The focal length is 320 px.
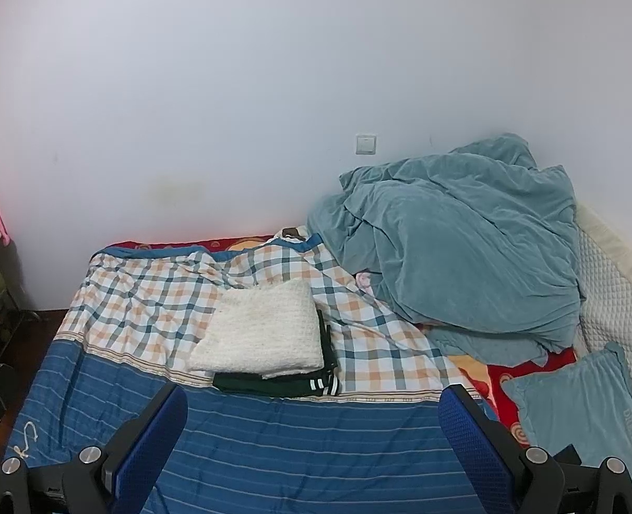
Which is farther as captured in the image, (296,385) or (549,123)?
(549,123)

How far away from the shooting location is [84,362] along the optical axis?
0.931 m

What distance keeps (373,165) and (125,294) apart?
124.2 cm

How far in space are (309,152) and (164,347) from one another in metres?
0.994

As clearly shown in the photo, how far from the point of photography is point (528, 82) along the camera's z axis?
115.1 cm

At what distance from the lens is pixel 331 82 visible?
1207 mm

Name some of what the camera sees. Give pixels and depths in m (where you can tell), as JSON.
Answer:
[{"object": "teal pillow", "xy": [585, 427]}, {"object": "folded cream knit garment", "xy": [259, 328]}, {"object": "rumpled teal blanket", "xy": [461, 254], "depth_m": 1.062}]

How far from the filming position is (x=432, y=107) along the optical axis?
127.7 centimetres

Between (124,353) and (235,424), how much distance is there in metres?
0.517

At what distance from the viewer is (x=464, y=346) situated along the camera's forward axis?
3.437 ft

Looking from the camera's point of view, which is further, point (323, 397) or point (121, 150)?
point (121, 150)

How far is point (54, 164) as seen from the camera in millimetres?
1211

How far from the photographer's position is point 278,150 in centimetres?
138.1

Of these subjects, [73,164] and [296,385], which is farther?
[73,164]

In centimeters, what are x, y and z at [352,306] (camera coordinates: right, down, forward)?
(13.4, 18.4, 118.7)

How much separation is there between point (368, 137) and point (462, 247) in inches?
25.39

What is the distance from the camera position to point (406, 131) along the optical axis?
1354 millimetres

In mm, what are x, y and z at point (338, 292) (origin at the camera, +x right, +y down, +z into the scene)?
(88, 137, 1241)
